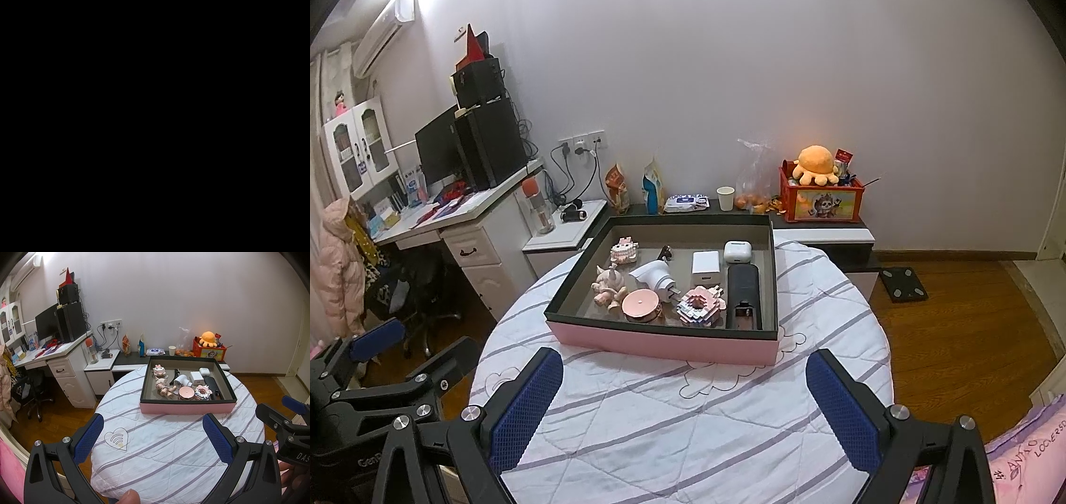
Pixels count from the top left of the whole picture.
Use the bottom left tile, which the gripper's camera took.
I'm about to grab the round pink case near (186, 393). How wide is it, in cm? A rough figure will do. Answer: 4
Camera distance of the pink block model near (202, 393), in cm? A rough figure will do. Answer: 36
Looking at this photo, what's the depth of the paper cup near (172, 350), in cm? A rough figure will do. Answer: 121
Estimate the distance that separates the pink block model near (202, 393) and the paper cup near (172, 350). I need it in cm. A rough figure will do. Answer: 92
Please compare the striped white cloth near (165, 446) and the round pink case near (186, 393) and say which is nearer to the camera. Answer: striped white cloth
